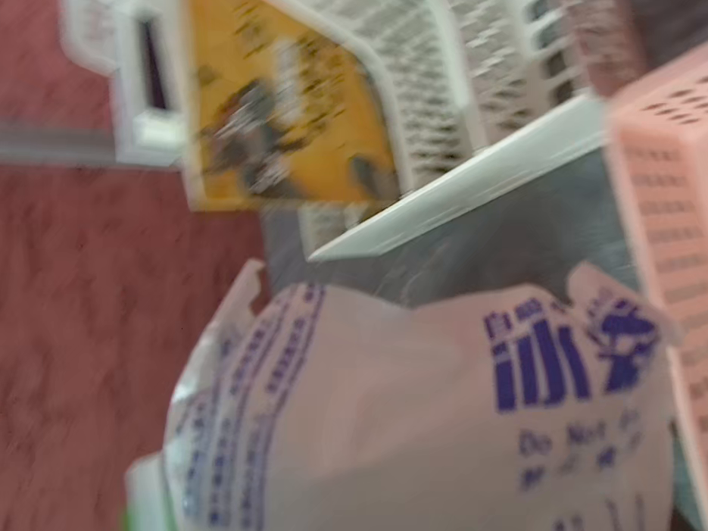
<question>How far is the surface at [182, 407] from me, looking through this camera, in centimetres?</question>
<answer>Somewhere near 7.1 cm.</answer>
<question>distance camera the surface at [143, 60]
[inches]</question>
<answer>Somewhere near 15.1 in.</answer>
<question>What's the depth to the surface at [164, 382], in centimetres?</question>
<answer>Roughly 76.6 cm from the viewpoint.</answer>
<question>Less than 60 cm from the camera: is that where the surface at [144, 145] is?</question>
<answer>yes</answer>
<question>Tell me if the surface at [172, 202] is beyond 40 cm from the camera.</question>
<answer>yes</answer>
